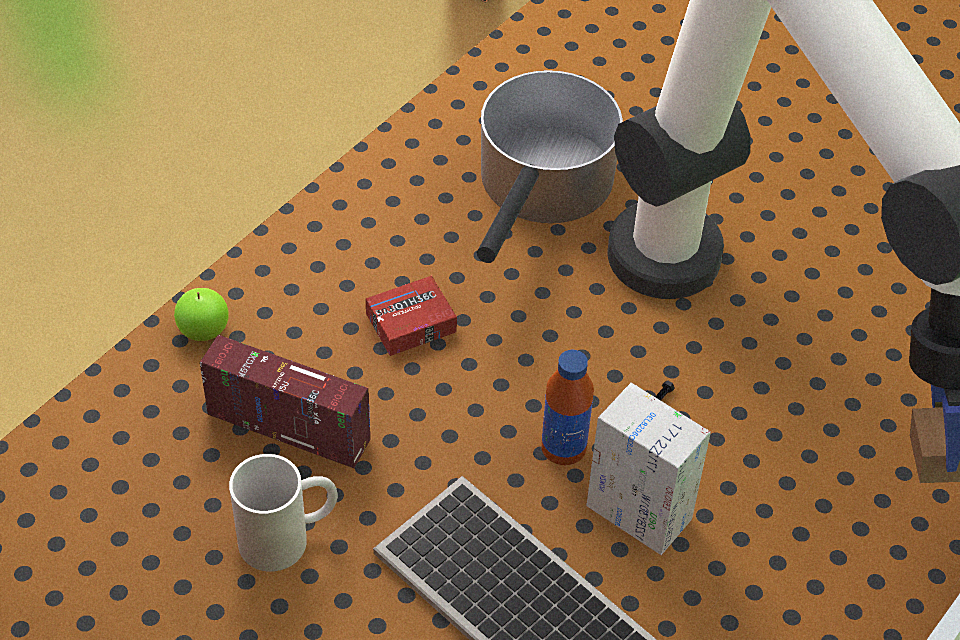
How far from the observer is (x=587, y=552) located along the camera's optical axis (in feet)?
6.06

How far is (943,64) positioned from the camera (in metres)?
2.34

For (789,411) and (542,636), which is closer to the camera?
(542,636)

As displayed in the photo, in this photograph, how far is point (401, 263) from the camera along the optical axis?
6.870ft

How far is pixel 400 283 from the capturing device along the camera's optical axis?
2074 mm

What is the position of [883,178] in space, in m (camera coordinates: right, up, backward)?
(0.503, 0.176, -2.203)

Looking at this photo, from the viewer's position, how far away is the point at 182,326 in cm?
198.1

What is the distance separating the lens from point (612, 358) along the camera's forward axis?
201.1cm

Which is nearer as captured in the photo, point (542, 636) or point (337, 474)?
point (542, 636)

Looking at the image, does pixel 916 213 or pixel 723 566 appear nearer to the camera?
pixel 916 213

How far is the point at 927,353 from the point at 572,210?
1.875ft

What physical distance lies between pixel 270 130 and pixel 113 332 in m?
0.54

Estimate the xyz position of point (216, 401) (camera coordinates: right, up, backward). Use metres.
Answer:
(-0.286, -0.088, -1.918)

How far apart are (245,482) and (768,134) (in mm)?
853

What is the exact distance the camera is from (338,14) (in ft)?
11.51

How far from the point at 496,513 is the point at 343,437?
0.18m

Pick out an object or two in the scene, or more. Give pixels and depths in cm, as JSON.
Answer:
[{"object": "bottle", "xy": [567, 410], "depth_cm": 183.9}, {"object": "mug", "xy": [278, 527], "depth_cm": 176.3}]

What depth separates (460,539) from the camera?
1833mm
